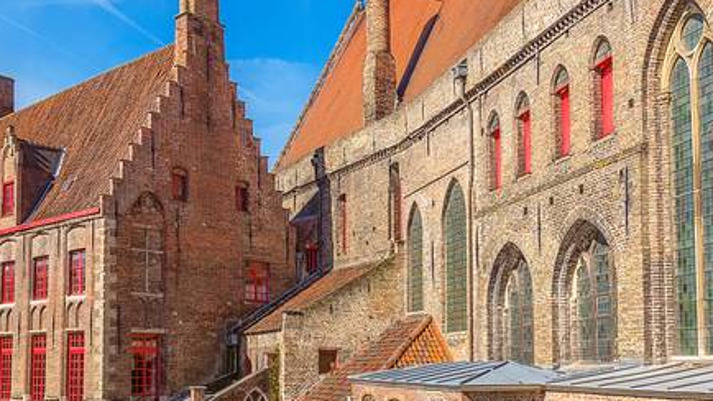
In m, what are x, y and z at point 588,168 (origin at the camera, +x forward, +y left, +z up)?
(15.30, -3.67, 0.50)

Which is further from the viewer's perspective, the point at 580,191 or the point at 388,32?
the point at 388,32

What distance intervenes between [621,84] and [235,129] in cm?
1494

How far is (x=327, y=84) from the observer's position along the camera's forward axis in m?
35.6

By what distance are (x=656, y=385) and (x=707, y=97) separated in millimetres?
4181

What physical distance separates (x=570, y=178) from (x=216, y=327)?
13.0 metres

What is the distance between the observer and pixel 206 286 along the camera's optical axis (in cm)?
2596

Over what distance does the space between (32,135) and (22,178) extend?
18.0ft

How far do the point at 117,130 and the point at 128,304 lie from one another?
225 inches

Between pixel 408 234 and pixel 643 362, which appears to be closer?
pixel 643 362

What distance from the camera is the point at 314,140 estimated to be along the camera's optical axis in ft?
108

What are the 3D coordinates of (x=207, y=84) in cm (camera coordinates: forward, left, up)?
(2670, 409, 318)

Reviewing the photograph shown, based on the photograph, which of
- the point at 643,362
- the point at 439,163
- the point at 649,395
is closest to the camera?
the point at 649,395

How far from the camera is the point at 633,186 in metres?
13.9

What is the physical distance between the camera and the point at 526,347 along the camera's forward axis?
704 inches

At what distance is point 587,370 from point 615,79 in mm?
4350

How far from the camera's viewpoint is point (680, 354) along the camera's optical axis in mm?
12875

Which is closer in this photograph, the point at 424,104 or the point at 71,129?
the point at 424,104

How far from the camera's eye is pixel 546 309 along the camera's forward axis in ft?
54.1

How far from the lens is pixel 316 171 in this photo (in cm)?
2979

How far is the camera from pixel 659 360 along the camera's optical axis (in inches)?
514

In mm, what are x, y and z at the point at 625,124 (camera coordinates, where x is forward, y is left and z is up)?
(14182, -3925, 1115)

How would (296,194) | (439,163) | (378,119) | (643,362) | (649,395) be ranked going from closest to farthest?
(649,395) < (643,362) < (439,163) < (378,119) < (296,194)
